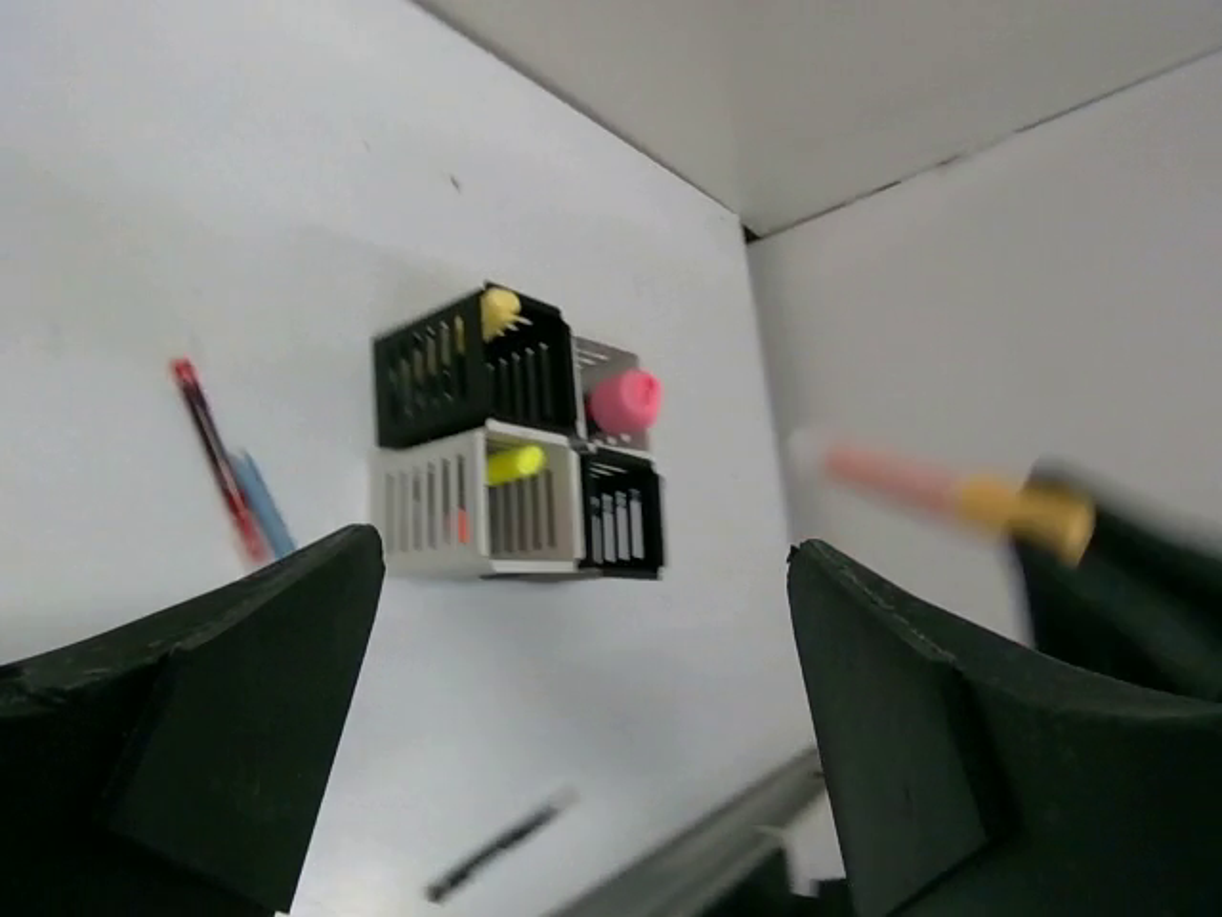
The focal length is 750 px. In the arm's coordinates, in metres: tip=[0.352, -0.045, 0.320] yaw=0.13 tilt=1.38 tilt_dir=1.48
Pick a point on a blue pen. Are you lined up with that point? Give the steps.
Blue pen: at (249, 476)
Spot straight below the gripper: (78, 669)
Gap right in the image ≈ 0.054 m
Gap up in the image ≈ 0.109 m
Image right, in the arm's axes = (cos(yaw), sin(yaw)) = (cos(0.13), sin(0.13)) = (0.992, 0.130)
Image up, in the arm's axes = (-sin(yaw), cos(yaw)) = (-0.130, 0.992)
Move = gap right * image right + gap up * image up = 0.054 * (0.992, 0.130) + 0.109 * (-0.130, 0.992) = (0.039, 0.115) m
New position = tip + move = (0.352, -0.045) + (0.039, 0.115) = (0.391, 0.070) m
Distance to move = sqrt(0.039^2 + 0.115^2) = 0.121 m
Lined up (within 0.02 m)? 0.121 >= 0.02, so no
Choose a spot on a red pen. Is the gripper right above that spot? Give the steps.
Red pen: at (184, 373)
Spot straight below the gripper: (78, 669)
Gap right in the image ≈ 0.009 m
Gap up in the image ≈ 0.153 m
Image right, in the arm's axes = (cos(yaw), sin(yaw)) = (cos(0.13), sin(0.13)) = (0.992, 0.130)
Image up, in the arm's axes = (-sin(yaw), cos(yaw)) = (-0.130, 0.992)
Move = gap right * image right + gap up * image up = 0.009 * (0.992, 0.130) + 0.153 * (-0.130, 0.992) = (-0.011, 0.153) m
New position = tip + move = (0.352, -0.045) + (-0.011, 0.153) = (0.341, 0.108) m
Distance to move = sqrt((-0.011)^2 + 0.153^2) = 0.153 m
Lined up (within 0.02 m)? 0.153 >= 0.02, so no
